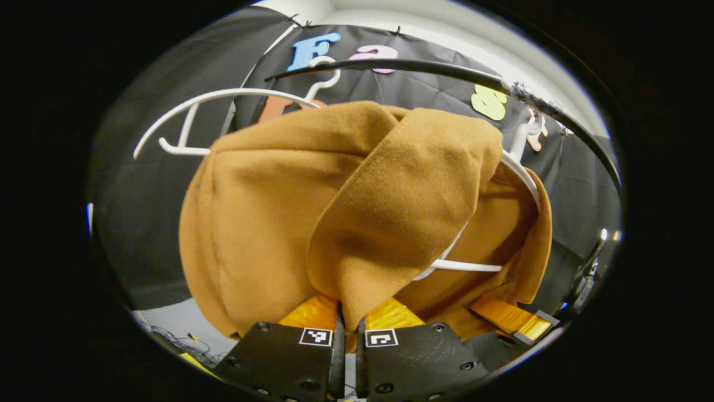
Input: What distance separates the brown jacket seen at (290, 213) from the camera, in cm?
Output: About 9 centimetres from the camera.
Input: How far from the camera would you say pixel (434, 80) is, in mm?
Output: Its depth is about 473 millimetres.
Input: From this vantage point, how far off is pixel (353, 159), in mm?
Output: Roughly 84 millimetres from the viewpoint.
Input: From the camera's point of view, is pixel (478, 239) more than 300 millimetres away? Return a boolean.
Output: False
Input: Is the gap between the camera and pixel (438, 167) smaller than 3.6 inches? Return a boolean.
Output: True
